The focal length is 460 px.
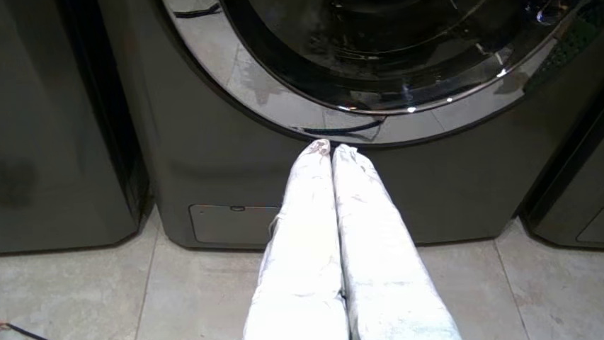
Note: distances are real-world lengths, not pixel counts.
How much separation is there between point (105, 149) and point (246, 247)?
0.301 metres

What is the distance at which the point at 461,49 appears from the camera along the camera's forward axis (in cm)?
57.1

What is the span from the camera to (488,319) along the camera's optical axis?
799 millimetres

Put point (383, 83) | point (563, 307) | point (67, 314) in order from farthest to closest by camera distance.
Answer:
point (563, 307), point (67, 314), point (383, 83)

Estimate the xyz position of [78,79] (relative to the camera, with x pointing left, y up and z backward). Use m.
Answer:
(0.289, 0.117, -0.595)

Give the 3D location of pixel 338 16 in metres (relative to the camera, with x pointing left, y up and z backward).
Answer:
(-0.041, 0.171, -0.526)

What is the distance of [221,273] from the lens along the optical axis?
825 mm

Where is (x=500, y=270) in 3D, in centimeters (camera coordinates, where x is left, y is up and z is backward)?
(-37.1, -18.8, -86.8)

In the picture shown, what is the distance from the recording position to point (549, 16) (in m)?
0.548

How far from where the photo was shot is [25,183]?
0.687 meters

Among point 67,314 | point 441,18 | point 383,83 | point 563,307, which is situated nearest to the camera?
point 441,18

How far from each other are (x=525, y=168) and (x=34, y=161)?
2.462 ft

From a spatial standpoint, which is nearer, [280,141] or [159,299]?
[280,141]

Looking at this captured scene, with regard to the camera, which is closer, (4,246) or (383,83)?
(383,83)

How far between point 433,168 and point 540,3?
0.266 m

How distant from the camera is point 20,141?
0.629 m

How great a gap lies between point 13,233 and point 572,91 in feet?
2.933

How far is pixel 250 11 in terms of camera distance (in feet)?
1.667

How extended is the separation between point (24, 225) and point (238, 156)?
405 millimetres

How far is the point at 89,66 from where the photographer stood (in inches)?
23.80

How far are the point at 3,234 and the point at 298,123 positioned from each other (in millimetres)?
557

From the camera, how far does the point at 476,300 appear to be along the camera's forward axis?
0.824 metres

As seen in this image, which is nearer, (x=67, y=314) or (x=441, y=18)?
(x=441, y=18)
